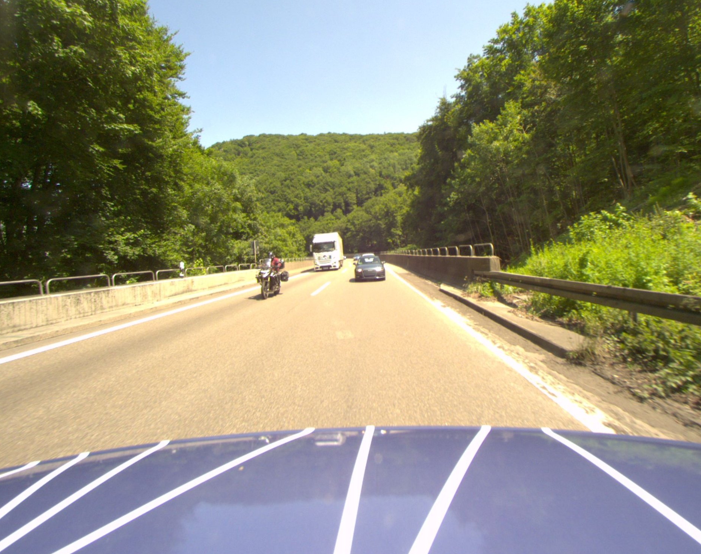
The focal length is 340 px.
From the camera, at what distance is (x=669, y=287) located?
6.70 meters

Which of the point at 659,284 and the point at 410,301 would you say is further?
the point at 410,301

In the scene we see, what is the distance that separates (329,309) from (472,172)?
42.2m

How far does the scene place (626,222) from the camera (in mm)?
12381

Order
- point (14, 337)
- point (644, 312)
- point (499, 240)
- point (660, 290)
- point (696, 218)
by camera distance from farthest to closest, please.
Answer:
1. point (499, 240)
2. point (696, 218)
3. point (14, 337)
4. point (660, 290)
5. point (644, 312)

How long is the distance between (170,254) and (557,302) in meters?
21.7

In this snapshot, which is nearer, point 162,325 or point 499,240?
point 162,325

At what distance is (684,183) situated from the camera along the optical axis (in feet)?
47.5

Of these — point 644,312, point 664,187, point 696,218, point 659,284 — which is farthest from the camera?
point 664,187

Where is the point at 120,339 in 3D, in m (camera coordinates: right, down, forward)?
(-5.13, 1.37, 8.12)

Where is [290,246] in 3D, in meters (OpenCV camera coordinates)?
(-11.23, -5.90, 65.35)

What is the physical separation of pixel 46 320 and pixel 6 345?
130 centimetres

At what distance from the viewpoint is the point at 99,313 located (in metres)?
10.3

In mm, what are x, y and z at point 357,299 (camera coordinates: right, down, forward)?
(260, 782, 12363)

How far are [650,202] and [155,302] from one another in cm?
2178

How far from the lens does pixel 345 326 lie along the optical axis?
7878mm

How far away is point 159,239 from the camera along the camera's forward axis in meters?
23.3

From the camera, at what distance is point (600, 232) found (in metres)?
10.9

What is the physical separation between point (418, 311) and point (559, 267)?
373 centimetres

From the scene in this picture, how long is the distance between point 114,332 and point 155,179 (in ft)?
46.4

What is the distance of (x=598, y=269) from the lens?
7702 millimetres

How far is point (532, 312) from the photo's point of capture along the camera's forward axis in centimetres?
675

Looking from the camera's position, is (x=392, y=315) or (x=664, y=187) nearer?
(x=392, y=315)
